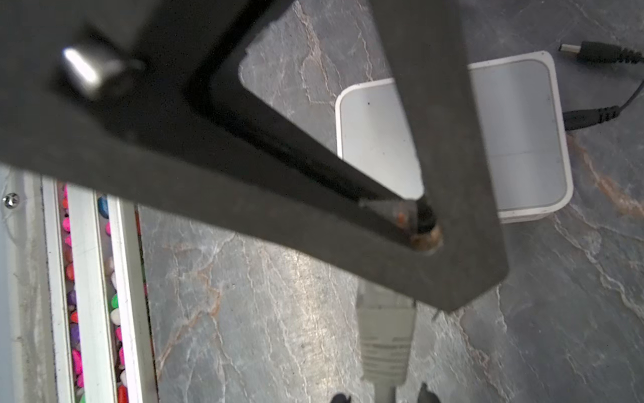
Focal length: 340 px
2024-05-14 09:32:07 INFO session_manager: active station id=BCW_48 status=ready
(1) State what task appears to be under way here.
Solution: A gripper seems to be handling a grey cable connector near a white box, perhaps to plug it in.
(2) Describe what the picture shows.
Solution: A dark gripper part partly blocks the view of a white box with a grey top, black barrel connectors and a pale grey cable connector on a veined grey surface, with colourful pebble-like pieces between white strips at the left.
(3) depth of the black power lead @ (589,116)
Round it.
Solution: 6 inches.
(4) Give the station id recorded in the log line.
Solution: The station id is BCW_48.
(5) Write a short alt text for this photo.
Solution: A dark gripper frame above a grey marbled surface with a white rounded box and some connectors.
